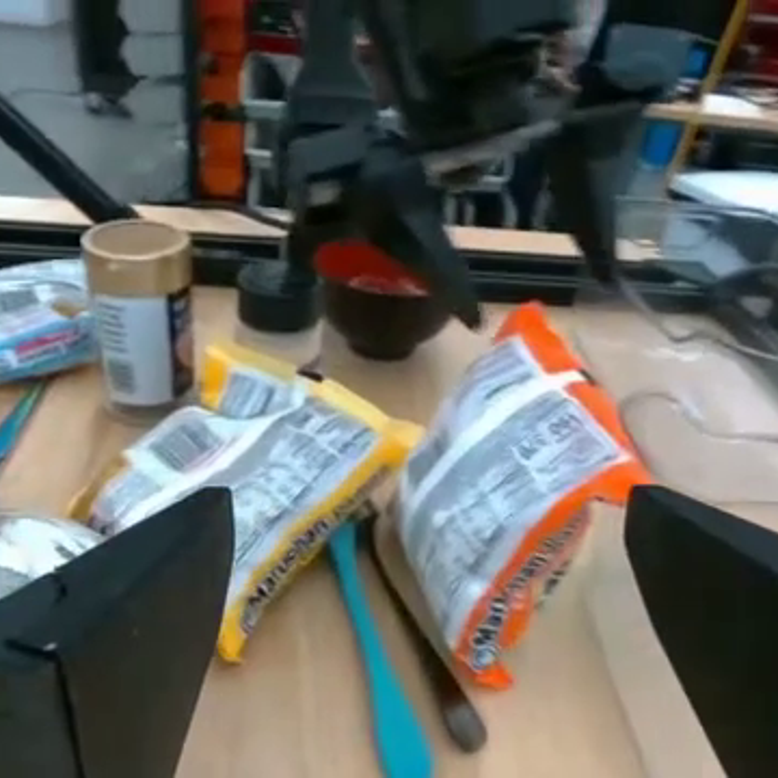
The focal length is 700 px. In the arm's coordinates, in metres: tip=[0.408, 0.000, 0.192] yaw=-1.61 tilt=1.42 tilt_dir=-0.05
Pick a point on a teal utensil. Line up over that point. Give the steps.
Teal utensil: pixel (403, 746)
Where the gripper would land: below the image
Offset right in the image ≈ 0.018 m
Offset up in the image ≈ 0.083 m
Image right, in the arm's axes = (cos(yaw), sin(yaw)) = (cos(-1.61), sin(-1.61)) = (-0.039, -0.999)
Image up, in the arm's axes = (-sin(yaw), cos(yaw)) = (0.999, -0.039)
Move = offset right * image right + offset up * image up = 0.018 * (-0.039, -0.999) + 0.083 * (0.999, -0.039) = (0.082, -0.021) m
Target = tip + move = (0.408, 0.000) + (0.082, -0.021) = (0.490, -0.021) m
Length of the move = sqrt(0.082^2 + (-0.021)^2) = 0.085 m
Already lined up (within 0.02 m)? 0.085 >= 0.02, so no
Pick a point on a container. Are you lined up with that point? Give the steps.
Container: pixel (137, 251)
Where the gripper would land: below the image
Offset right in the image ≈ -0.129 m
Offset up in the image ≈ 0.277 m
Image right, in the arm's axes = (cos(yaw), sin(yaw)) = (cos(-1.61), sin(-1.61)) = (-0.039, -0.999)
Image up, in the arm's axes = (-sin(yaw), cos(yaw)) = (0.999, -0.039)
Move = offset right * image right + offset up * image up = -0.129 * (-0.039, -0.999) + 0.277 * (0.999, -0.039) = (0.282, 0.118) m
Target = tip + move = (0.408, 0.000) + (0.282, 0.118) = (0.690, 0.118) m
Length of the move = sqrt(0.282^2 + 0.118^2) = 0.306 m
Lined up (within 0.02 m)? 0.306 >= 0.02, so no
